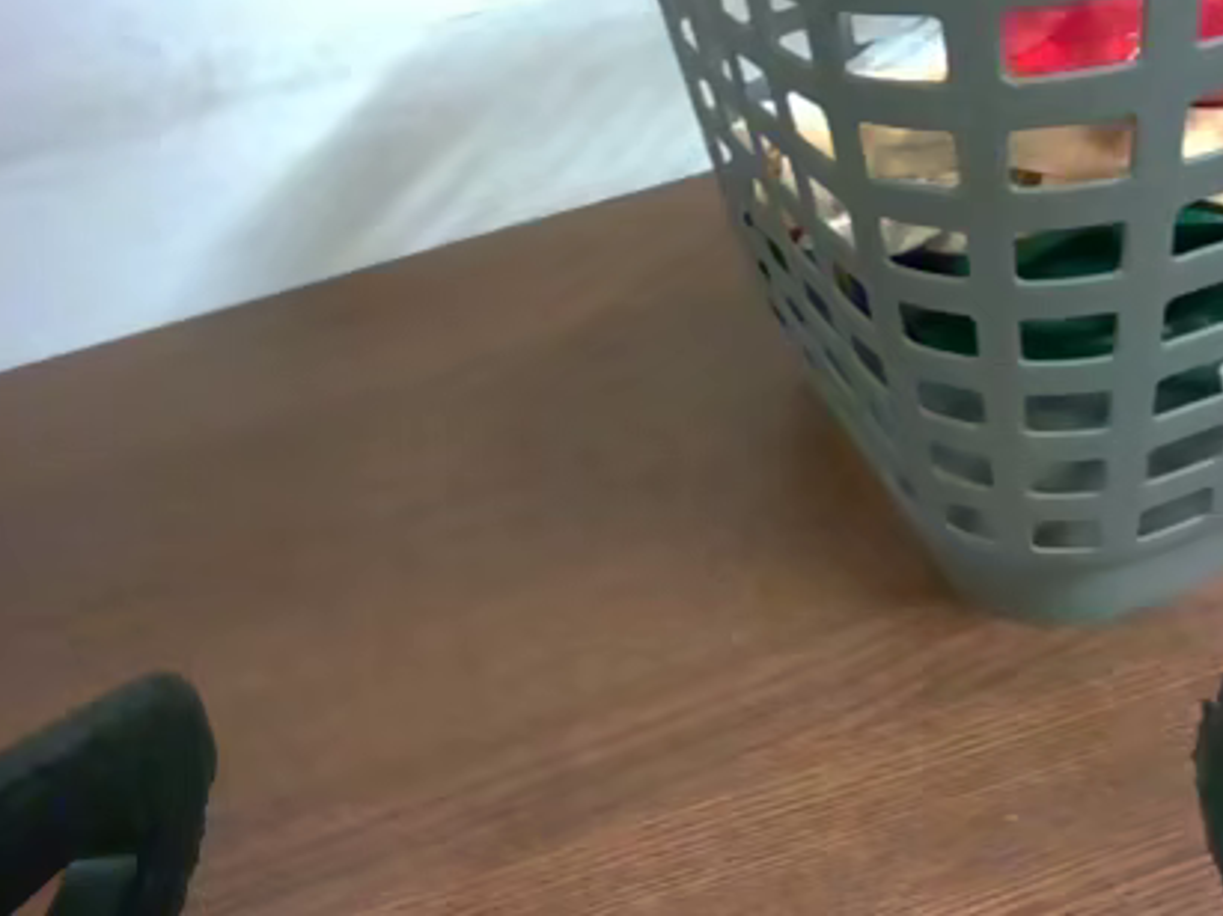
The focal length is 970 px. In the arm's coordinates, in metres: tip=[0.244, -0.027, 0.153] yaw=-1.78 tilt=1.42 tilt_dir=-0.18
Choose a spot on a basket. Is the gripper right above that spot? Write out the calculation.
Basket: at (1132, 405)
Where the gripper would land: below the picture
Offset right in the picture ≈ 0.083 m
Offset up in the picture ≈ 0.128 m
Picture right, in the arm's axes = (cos(yaw), sin(yaw)) = (cos(-1.78), sin(-1.78)) = (-0.208, -0.978)
Picture up, in the arm's axes = (-sin(yaw), cos(yaw)) = (0.978, -0.208)
Move = offset right × picture right + offset up × picture up = 0.083 × (-0.208, -0.978) + 0.128 × (0.978, -0.208) = (0.108, -0.108) m
Goal = tip + move = (0.244, -0.027) + (0.108, -0.108) = (0.352, -0.135) m
Length of the move = √(0.108² + (-0.108)²) = 0.153 m
Lined up (within 0.02 m)? 0.153 ≥ 0.02, so no
